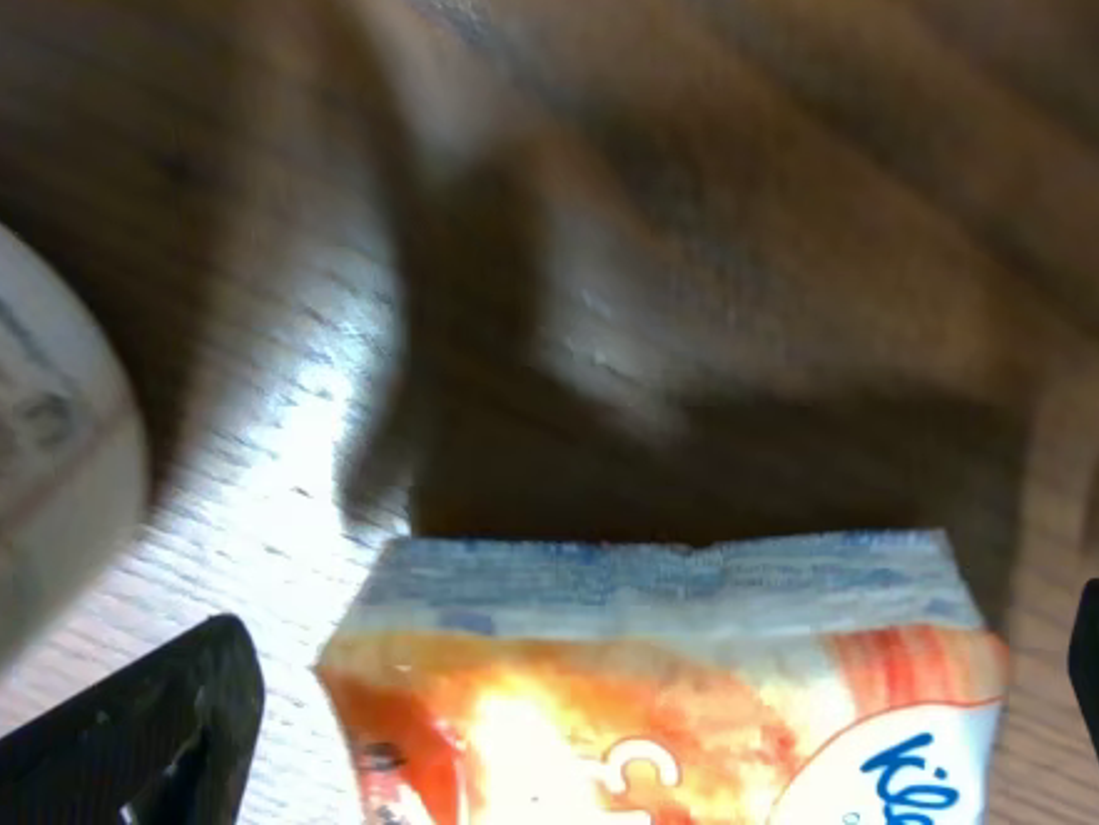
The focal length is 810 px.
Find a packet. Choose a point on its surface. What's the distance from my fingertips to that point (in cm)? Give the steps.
Where the fingertips would meet: pixel (641, 670), depth: about 9.5 cm
Packet: pixel (746, 684), depth: about 8.2 cm
Ahead = object depth - fingertip depth = 8.2 - 9.5 = -1.3 cm
Right of the fingertips: about 1.1 cm
Down from the fingertips: about -0.3 cm
Distance = sqrt(ahead^2 + right^2 + down^2) = sqrt((-1.3)^2 + 1.1^2 + (-0.3)^2) = 1.7 cm
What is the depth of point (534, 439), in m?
0.105
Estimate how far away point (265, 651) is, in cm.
12.1
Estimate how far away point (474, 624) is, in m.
0.087
